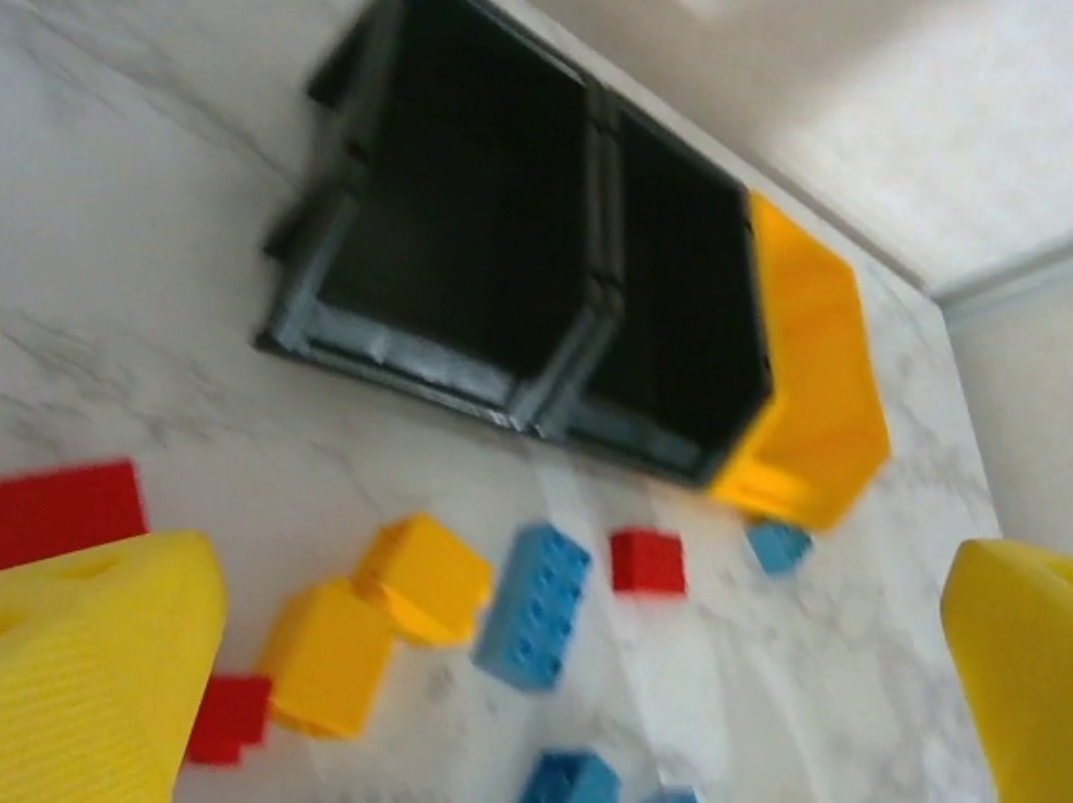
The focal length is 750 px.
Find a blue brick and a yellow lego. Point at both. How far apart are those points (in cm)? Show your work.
Blue brick: at (567, 775), depth ≈ 28.9 cm
Yellow lego: at (417, 572), depth ≈ 26.6 cm
Gap in the image plane ≈ 10.1 cm
Depth gap = 28.9 − 26.6 = 2.3 cm
Distance = √(gap in the image plane² + depth gap²) = √(10.1² + 2.3²) = 10.4 cm
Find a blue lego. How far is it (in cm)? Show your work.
Pixel: (528, 626)
Opposite edges: (509, 684), (563, 535)
Span in the image = √((563 − 509)² + (684 − 535)²) = 158 px
True span ≈ 6.4 cm
Depth = focal length × true span ÷ span in the image = 750 × 6.4 ÷ 158 = 30.4 cm
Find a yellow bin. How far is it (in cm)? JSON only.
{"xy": [813, 448], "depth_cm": 49.3}
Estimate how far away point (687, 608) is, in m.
0.398
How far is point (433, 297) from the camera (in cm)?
35.5
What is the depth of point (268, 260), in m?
0.307
